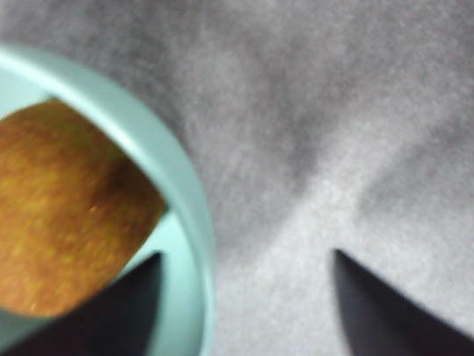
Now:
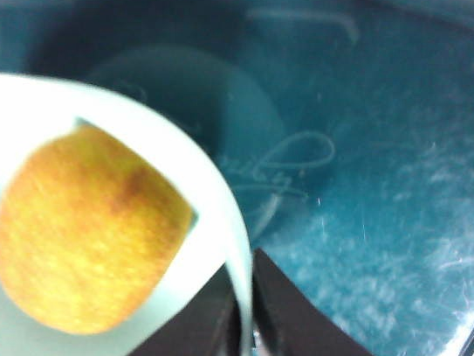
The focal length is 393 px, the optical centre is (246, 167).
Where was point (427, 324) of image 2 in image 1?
out of view
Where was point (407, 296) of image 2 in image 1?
out of view
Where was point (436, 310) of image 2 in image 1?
out of view
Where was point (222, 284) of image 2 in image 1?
on the gripper
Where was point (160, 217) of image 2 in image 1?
moved
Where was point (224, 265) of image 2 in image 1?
on the gripper
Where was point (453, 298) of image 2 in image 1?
out of view
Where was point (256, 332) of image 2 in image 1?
moved
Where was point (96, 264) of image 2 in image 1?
moved
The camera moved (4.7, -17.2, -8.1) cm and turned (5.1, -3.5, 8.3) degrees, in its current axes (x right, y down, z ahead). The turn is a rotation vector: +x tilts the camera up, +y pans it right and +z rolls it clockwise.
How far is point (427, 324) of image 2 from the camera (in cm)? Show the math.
In image 1: out of view, so can't triangulate
Depth by eye: about 15.7 cm
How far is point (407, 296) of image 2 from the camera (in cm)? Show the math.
In image 1: out of view, so can't triangulate
Depth by eye: about 15.5 cm
